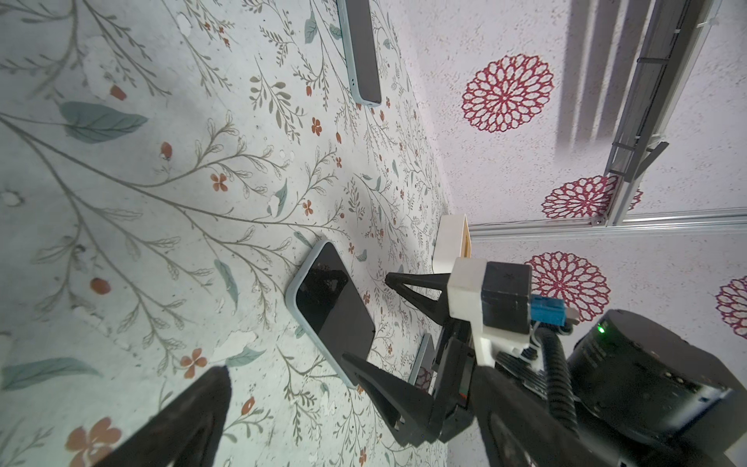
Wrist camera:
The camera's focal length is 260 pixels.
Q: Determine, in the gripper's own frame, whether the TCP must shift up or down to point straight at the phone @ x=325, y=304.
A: Down
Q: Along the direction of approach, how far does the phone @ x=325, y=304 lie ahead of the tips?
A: ~13.0cm
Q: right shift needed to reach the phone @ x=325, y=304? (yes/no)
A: No
